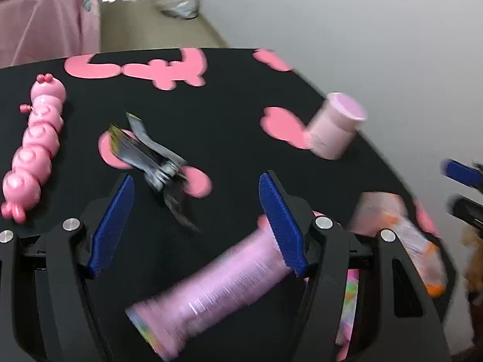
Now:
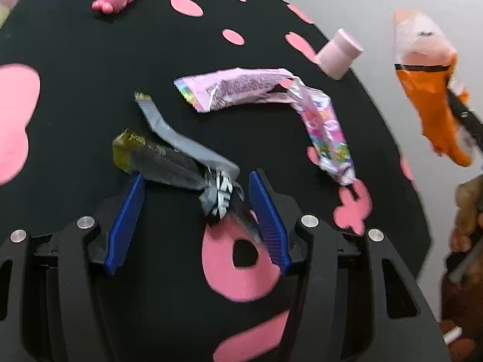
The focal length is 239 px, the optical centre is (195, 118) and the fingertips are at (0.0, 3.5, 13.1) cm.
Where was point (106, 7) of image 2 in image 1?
[17, 213]
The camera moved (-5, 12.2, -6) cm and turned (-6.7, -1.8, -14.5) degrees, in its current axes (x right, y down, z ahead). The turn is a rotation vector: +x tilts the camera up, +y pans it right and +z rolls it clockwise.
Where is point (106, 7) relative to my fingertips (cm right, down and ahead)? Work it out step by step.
Same point in image 1: (17, 213)
Lens distortion: too large to triangulate
Depth ≈ 19.3 cm
Right of the camera ≈ -8.2 cm
Down from the camera ≈ -10.3 cm
From the fingertips = (right, down, depth) - fingertips = (-8.2, -10.3, 19.3) - (0.0, 3.5, 13.1) = (-8.2, -13.8, 6.2) cm
Between the fingers? no
